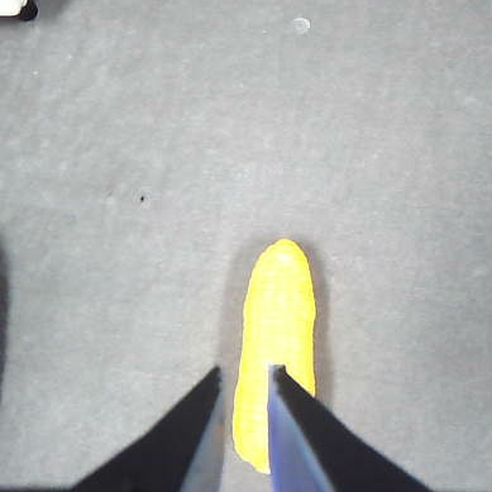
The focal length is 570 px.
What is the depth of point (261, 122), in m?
0.405
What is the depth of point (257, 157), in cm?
39.5
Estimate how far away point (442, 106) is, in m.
0.391
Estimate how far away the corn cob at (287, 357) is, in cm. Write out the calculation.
Real size: about 4.0 cm
Opposite edges: (241, 352), (314, 360)
Size in the image = sqrt((314 - 241)^2 + (360 - 352)^2) = 73 px
Depth = focal length * real size / size in the image = 570 * 4.0 / 73 = 31.2 cm
